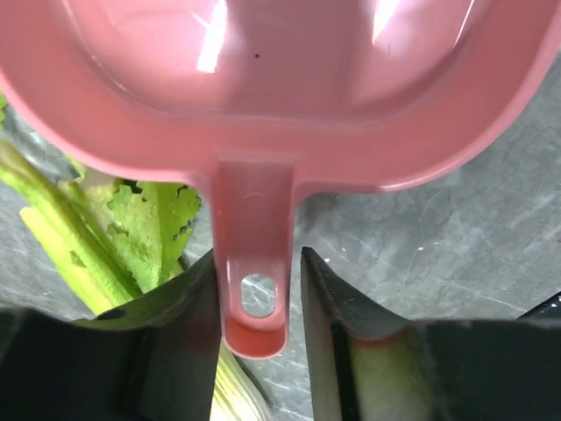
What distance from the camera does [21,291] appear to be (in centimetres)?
22.0

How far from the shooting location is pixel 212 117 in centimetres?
11.7

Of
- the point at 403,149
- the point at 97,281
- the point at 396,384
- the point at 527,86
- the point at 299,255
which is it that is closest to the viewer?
the point at 396,384

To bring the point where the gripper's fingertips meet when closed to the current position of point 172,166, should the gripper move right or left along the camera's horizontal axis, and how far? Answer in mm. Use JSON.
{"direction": "left", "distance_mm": 25}

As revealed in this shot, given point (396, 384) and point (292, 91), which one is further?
point (292, 91)

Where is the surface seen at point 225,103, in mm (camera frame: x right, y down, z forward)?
(-18, -37, 115)

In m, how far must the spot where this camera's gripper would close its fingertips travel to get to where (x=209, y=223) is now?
0.032

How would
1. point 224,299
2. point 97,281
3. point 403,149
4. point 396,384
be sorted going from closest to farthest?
1. point 396,384
2. point 403,149
3. point 224,299
4. point 97,281

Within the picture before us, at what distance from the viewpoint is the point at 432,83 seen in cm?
10.6

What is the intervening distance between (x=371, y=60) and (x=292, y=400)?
29.5 centimetres

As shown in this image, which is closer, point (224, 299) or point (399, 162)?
point (399, 162)

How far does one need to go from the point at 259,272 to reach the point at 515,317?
0.527 feet

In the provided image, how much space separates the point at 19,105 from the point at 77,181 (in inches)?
1.68

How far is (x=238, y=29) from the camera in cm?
10.1

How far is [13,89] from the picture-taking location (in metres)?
0.087

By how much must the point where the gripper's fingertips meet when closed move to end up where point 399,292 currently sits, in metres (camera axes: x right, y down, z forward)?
(0.071, 0.025, 0.035)

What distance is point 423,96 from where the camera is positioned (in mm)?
108

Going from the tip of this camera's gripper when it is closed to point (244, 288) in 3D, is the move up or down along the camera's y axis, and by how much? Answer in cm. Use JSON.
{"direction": "down", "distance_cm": 2.5}

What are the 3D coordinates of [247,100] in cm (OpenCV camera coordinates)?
(-1.1, -3.7, 11.4)

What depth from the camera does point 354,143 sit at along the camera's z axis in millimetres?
110

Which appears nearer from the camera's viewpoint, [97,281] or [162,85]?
[162,85]

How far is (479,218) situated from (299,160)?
91mm

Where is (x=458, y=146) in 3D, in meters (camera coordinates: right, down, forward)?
(0.050, -0.018, 0.094)

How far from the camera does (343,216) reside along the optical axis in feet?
0.495

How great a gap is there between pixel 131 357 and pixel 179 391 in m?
0.029

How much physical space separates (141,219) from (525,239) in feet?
0.547

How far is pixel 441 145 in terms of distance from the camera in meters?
0.098
